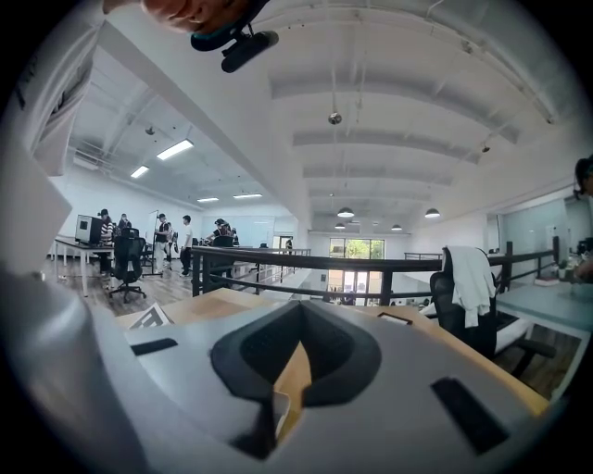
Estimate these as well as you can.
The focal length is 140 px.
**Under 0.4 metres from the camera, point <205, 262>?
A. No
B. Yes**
A.

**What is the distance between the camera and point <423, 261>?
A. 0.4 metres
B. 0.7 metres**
B.

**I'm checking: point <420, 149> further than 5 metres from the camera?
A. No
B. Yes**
A.

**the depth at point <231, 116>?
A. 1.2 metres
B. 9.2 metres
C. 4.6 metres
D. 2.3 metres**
A.

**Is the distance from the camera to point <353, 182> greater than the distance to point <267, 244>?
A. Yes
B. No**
B.

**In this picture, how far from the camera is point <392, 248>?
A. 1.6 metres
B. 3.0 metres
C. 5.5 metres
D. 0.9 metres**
C.

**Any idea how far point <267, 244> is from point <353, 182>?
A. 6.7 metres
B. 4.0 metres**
B.

